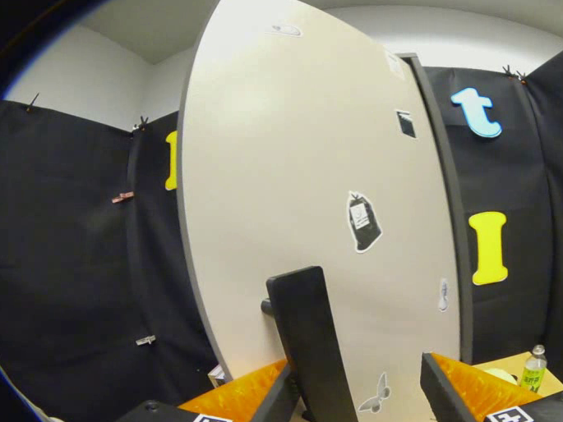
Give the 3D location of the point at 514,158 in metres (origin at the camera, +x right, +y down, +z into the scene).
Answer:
(0.833, -0.270, 0.711)

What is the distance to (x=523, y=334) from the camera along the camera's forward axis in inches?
24.28

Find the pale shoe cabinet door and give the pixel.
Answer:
(309, 186)

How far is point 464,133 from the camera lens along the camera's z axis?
787 mm

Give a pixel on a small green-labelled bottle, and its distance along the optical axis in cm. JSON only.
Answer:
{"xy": [533, 367], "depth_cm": 30.2}

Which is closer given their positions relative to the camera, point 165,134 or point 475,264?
point 475,264

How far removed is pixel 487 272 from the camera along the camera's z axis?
0.719 m

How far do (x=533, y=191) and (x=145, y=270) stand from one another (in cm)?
154.9

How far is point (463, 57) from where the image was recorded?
837 mm

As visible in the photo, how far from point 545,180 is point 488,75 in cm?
59.3

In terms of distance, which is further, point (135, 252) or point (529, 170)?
point (135, 252)

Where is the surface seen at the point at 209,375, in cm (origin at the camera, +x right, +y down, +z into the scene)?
(-21.1, 44.0, 53.2)

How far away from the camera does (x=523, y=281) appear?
2.153 feet

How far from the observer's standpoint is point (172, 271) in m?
0.942

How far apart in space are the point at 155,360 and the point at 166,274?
42.3 centimetres

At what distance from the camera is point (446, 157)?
1.050 ft

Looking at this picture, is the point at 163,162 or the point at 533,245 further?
the point at 163,162

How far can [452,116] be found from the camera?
805 mm

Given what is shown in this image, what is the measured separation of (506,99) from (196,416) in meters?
1.309
